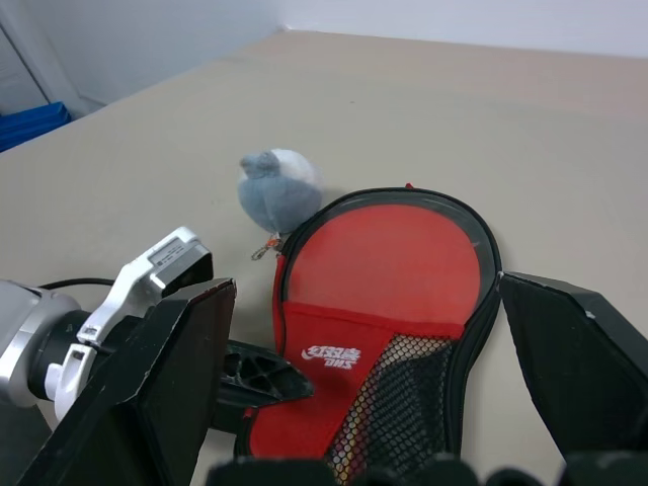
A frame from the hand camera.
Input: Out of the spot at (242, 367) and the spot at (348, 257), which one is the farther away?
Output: The spot at (348, 257)
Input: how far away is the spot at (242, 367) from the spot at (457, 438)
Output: 123 millimetres
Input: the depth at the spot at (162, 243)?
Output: 237 millimetres
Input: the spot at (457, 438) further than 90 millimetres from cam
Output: Yes
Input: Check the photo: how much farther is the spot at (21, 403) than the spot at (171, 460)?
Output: 148 millimetres
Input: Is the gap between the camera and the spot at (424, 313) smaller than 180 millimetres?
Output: No
